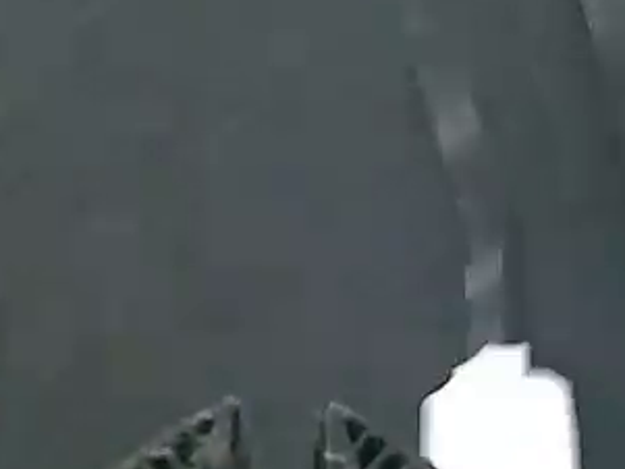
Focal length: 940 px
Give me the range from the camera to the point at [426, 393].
Approximately 0.244 m
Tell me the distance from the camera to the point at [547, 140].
Approximately 0.251 m
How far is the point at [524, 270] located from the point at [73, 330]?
Approximately 0.118 m
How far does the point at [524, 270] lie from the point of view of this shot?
Approximately 0.249 m
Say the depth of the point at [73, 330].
Approximately 0.240 m
